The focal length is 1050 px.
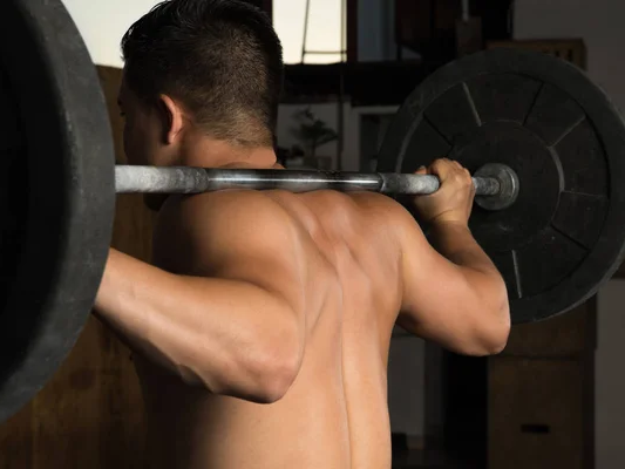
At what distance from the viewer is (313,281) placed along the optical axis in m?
1.08

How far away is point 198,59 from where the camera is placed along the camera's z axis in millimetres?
1193

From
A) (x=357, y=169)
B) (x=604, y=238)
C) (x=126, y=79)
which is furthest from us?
(x=357, y=169)

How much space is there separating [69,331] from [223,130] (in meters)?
0.45

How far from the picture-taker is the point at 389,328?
125 cm

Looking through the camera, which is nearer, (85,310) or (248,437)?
(85,310)

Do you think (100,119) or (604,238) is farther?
(604,238)

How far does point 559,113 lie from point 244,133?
0.68 meters

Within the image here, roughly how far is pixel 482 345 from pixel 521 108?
517 millimetres

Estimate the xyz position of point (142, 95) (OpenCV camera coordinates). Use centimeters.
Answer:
(-20, -16, 122)

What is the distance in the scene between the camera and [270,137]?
124 centimetres

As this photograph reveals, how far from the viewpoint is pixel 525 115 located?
1.73m

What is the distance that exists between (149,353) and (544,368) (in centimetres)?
275

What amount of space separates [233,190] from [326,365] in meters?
0.21

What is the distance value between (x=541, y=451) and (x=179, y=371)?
2.77 metres

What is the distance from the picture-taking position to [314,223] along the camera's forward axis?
114 cm

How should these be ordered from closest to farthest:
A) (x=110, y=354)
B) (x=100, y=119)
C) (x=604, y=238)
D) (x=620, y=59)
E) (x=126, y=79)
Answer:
1. (x=100, y=119)
2. (x=126, y=79)
3. (x=604, y=238)
4. (x=110, y=354)
5. (x=620, y=59)

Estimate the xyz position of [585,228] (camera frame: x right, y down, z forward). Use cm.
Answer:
(44, -1, 168)

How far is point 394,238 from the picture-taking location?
125 centimetres

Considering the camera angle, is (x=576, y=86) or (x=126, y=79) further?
(x=576, y=86)

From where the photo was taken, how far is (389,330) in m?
1.24

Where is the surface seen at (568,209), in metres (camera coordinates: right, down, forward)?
(0.42, -0.04, 1.70)

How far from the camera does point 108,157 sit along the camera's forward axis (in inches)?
31.2
